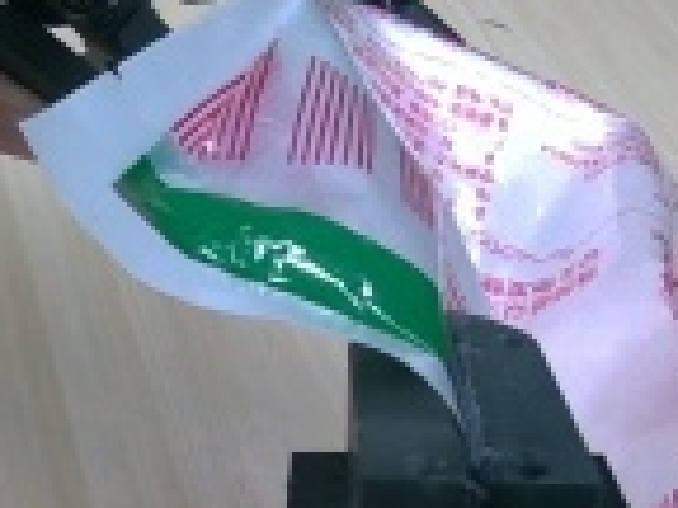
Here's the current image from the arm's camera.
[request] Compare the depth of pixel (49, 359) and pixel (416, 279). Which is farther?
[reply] It's pixel (49, 359).
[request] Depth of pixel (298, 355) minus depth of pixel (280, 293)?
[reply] Around 24.5 cm deeper.
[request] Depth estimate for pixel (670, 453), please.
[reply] About 13.9 cm.
